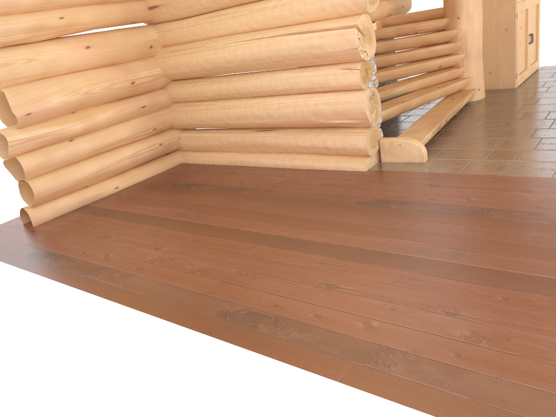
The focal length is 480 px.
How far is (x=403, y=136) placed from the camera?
5.72 metres

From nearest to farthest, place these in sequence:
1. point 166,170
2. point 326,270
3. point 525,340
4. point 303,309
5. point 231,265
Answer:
point 525,340 < point 303,309 < point 326,270 < point 231,265 < point 166,170

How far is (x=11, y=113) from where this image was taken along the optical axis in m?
5.62

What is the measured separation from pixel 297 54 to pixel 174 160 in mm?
2704

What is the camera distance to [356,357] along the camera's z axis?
8.43 feet

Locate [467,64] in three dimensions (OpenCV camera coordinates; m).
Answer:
(2.93, -2.22, 7.45)

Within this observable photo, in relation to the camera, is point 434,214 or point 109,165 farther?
point 109,165

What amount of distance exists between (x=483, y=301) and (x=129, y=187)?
193 inches

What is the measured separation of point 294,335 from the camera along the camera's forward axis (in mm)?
2837

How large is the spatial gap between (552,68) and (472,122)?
386cm

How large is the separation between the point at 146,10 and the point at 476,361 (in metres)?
6.05

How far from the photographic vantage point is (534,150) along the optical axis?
507 cm

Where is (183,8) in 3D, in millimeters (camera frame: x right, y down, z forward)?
(-1222, -2581, 6211)

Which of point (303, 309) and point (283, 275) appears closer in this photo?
point (303, 309)

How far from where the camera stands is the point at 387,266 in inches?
133

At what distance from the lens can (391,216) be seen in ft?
13.6

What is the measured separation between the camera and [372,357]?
2.55 metres

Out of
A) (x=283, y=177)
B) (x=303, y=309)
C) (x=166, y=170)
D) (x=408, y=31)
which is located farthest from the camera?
(x=408, y=31)

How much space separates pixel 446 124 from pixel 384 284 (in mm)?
4166

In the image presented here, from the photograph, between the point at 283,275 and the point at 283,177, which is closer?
the point at 283,275

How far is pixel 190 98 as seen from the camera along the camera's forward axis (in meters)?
6.67

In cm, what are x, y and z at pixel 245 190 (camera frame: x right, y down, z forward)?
(-37, -20, 548)

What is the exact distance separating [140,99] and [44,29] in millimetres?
1444
